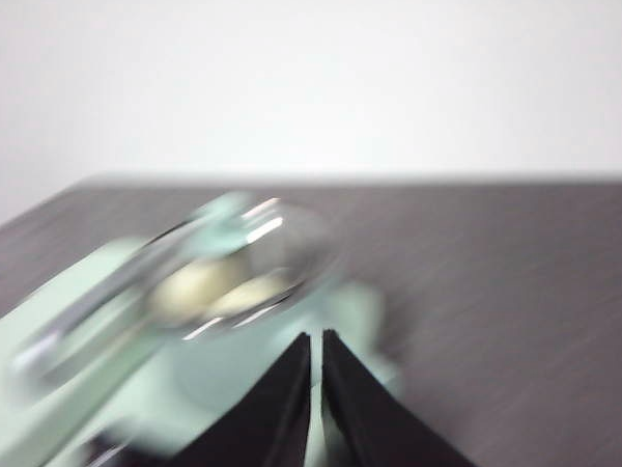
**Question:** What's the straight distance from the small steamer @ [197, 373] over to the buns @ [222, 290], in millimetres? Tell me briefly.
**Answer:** As the crow flies, the small steamer @ [197, 373] to the buns @ [222, 290] is 81 millimetres.

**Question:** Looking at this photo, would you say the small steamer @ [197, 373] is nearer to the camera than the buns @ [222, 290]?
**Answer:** Yes.

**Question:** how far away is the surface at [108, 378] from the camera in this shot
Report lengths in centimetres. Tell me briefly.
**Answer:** The distance from the camera to the surface at [108, 378] is 38 centimetres.

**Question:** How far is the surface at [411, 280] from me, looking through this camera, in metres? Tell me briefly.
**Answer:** The camera is separated from the surface at [411, 280] by 0.55 metres.

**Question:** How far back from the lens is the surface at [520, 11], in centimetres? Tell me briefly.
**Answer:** Seen from the camera, the surface at [520, 11] lies at a depth of 60 centimetres.

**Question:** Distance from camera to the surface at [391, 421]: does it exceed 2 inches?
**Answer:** Yes.

